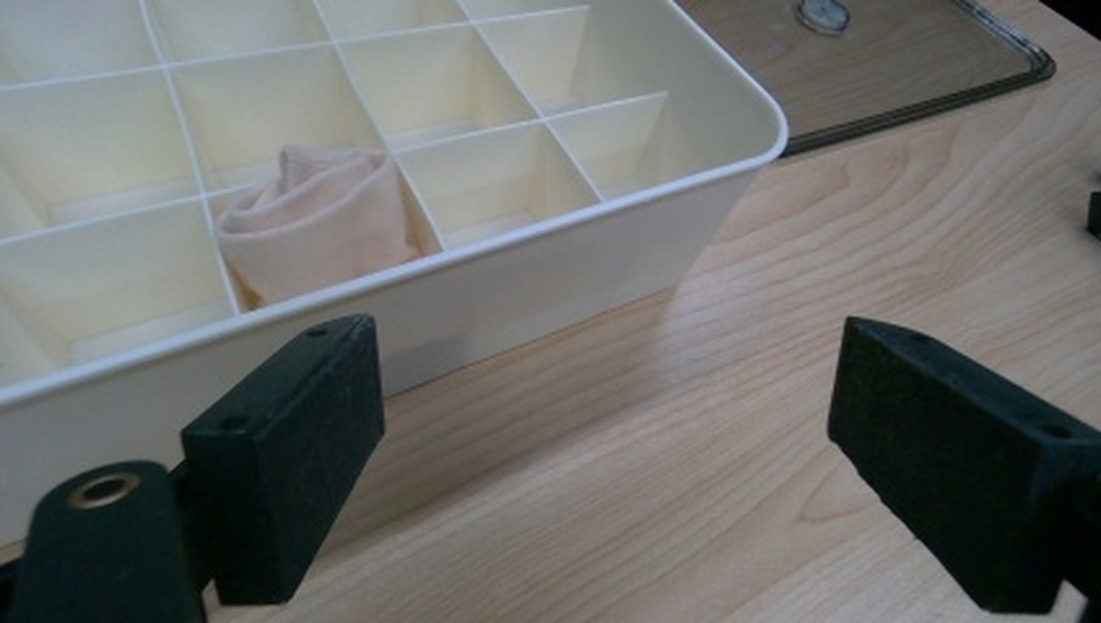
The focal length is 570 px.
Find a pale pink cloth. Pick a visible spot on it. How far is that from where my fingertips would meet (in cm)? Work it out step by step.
Where the fingertips would meet: pixel (598, 349), depth ~ 11.4 cm
Pale pink cloth: pixel (310, 232), depth ~ 15.1 cm
Ahead = object depth - fingertip depth = 15.1 - 11.4 = 3.7 cm
Right of the fingertips ~ -7.4 cm
Down from the fingertips ~ -2.9 cm
Distance = sqrt(ahead**2 + right**2 + down**2) = sqrt(3.7**2 + (-7.4)**2 + (-2.9)**2) = 8.8 cm
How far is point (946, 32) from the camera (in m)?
0.40
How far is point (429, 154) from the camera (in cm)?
19.2
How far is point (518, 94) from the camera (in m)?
0.21
